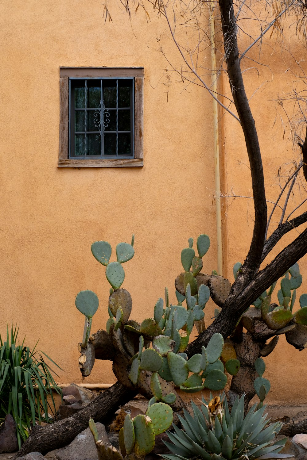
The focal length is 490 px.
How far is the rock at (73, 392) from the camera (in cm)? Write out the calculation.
Opposite edges: (61, 389), (80, 395)
Physical size ≈ 20.4 cm
Apparent size = √((80 − 61)² + (395 − 389)²) = 20 px
Depth = focal length × physical size ÷ apparent size = 490 × 20.4 ÷ 20 = 499.8 cm
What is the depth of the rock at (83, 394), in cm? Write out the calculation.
Opposite edges: (73, 383), (86, 404)
Physical size ≈ 25.7 cm
Apparent size = √((86 − 73)² + (404 − 383)²) = 25 px
Depth = focal length × physical size ÷ apparent size = 490 × 25.7 ÷ 25 = 503.7 cm
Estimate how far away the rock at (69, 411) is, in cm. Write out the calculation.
Opposite edges: (59, 412), (83, 406)
Physical size ≈ 22.8 cm
Apparent size = √((83 − 59)² + (412 − 406)²) = 25 px
Depth = focal length × physical size ÷ apparent size = 490 × 22.8 ÷ 25 = 446.9 cm
